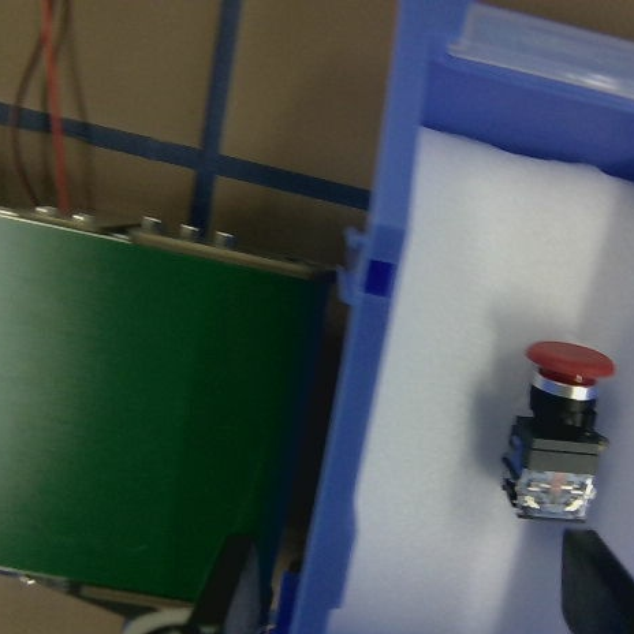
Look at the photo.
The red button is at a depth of 281 mm.
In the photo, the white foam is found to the right of the gripper.
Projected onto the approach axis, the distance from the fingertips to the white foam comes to 153 mm.
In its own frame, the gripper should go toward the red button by 79 mm right and 32 mm up.
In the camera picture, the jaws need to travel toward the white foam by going up.
